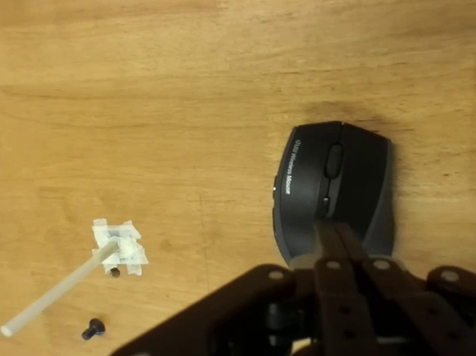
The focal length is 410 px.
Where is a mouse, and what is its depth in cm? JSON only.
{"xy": [334, 174], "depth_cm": 21.4}
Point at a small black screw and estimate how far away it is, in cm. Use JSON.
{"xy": [96, 327], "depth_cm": 34.5}
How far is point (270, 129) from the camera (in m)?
0.251
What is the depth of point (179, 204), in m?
0.288
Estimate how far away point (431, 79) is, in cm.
21.4
